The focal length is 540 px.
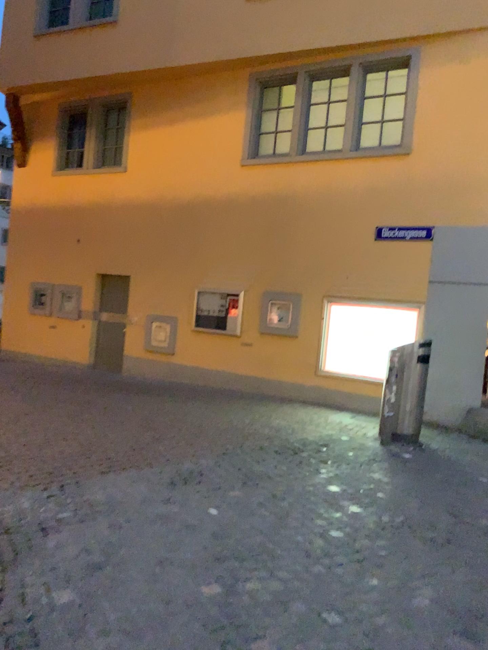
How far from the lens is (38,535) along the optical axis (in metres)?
3.01

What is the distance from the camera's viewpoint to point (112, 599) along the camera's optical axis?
7.98 feet

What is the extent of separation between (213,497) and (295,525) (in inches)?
26.8

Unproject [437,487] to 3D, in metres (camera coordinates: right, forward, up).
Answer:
(1.66, 4.61, -1.45)

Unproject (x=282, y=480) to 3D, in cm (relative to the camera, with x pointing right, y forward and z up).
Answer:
(32, 441, -132)

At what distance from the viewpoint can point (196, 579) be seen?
8.75ft

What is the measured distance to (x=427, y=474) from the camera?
4.98 metres

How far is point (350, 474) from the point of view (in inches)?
186

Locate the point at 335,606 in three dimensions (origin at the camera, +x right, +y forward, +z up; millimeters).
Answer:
(433, 2531, -1353)

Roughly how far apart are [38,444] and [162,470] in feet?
4.00

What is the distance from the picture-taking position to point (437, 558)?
125 inches

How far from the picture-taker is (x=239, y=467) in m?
4.64

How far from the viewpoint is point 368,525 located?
141 inches

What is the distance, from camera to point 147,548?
2963 mm

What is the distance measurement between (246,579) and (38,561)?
1053mm
